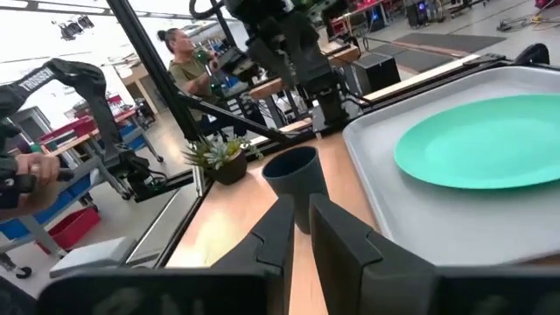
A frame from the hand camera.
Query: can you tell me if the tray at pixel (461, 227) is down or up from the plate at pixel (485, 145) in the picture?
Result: down
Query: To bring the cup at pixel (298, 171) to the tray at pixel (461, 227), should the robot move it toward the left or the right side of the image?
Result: right
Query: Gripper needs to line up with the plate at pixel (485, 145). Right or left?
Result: right
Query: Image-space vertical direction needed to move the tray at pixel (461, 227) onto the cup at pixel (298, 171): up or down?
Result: up
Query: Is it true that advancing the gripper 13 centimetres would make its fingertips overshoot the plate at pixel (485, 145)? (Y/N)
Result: N
